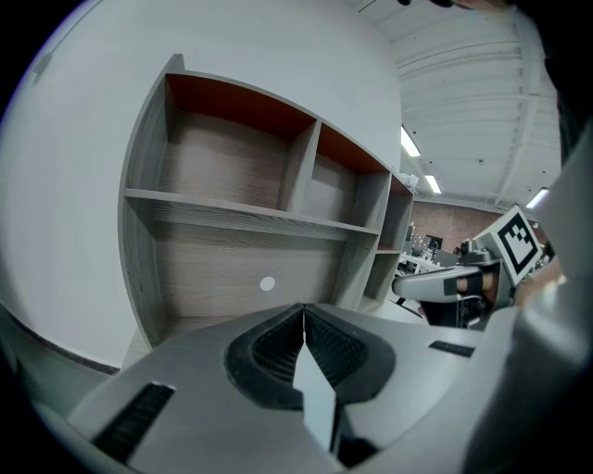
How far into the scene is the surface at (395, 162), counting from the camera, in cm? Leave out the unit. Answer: 62.7
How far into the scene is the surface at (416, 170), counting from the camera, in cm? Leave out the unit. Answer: 269.6
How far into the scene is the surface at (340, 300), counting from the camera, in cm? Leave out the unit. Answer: 54.0
